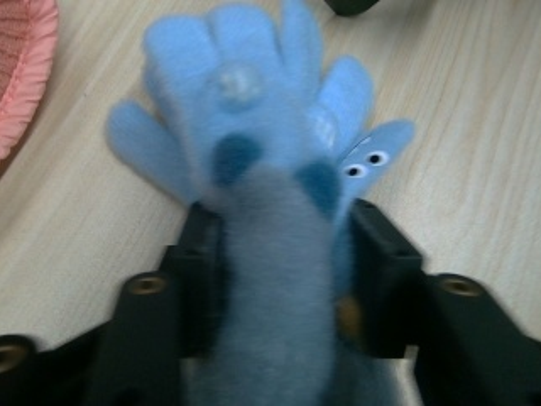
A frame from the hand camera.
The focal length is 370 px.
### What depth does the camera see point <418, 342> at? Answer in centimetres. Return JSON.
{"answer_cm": 7.1}

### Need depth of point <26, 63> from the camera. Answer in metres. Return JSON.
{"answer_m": 0.110}

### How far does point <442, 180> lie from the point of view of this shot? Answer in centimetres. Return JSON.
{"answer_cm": 12.8}

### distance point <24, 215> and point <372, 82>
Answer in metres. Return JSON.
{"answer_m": 0.128}

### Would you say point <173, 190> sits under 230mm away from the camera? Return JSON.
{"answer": true}

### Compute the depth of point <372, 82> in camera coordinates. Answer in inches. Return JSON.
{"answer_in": 5.4}

